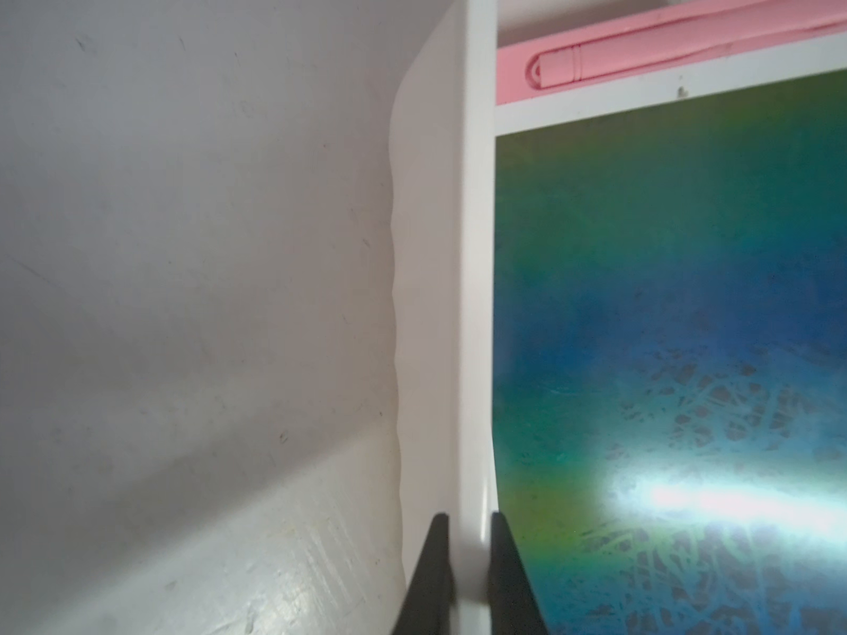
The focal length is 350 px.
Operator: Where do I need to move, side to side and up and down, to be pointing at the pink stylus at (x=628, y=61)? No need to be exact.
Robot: The offset is 56mm to the right and 108mm up.
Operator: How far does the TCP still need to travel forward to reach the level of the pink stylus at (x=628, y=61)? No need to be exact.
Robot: I'd say 66mm.
